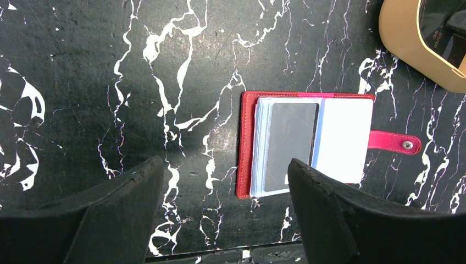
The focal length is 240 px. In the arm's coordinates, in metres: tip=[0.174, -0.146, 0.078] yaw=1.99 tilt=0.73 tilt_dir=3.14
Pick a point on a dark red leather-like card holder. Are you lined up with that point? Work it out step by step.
Dark red leather-like card holder: at (305, 146)
Going straight down, the gripper lands at: (200, 139)
Gap right in the image: about 0.101 m
Gap up in the image: about -0.011 m
Image right, in the arm's axes = (cos(yaw), sin(yaw)) = (cos(1.99), sin(1.99)) = (-0.407, 0.913)
Image up, in the arm's axes = (-sin(yaw), cos(yaw)) = (-0.913, -0.407)
Move = gap right * image right + gap up * image up = 0.101 * (-0.407, 0.913) + (-0.011) * (-0.913, -0.407) = (-0.031, 0.097) m
Goal = tip + move = (0.174, -0.146) + (-0.031, 0.097) = (0.143, -0.049) m
Length of the move = sqrt((-0.031)^2 + 0.097^2) = 0.102 m
Lined up (within 0.02 m)? 0.102 >= 0.02, so no
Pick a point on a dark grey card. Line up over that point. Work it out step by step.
Dark grey card: at (289, 146)
Going straight down, the gripper lands at: (200, 139)
Gap right in the image: about 0.082 m
Gap up in the image: about -0.009 m
Image right, in the arm's axes = (cos(yaw), sin(yaw)) = (cos(1.99), sin(1.99)) = (-0.407, 0.913)
Image up, in the arm's axes = (-sin(yaw), cos(yaw)) = (-0.913, -0.407)
Move = gap right * image right + gap up * image up = 0.082 * (-0.407, 0.913) + (-0.009) * (-0.913, -0.407) = (-0.025, 0.079) m
Goal = tip + move = (0.174, -0.146) + (-0.025, 0.079) = (0.149, -0.067) m
Length of the move = sqrt((-0.025)^2 + 0.079^2) = 0.083 m
Lined up before moving (within 0.02 m)? 0.083 >= 0.02, so no
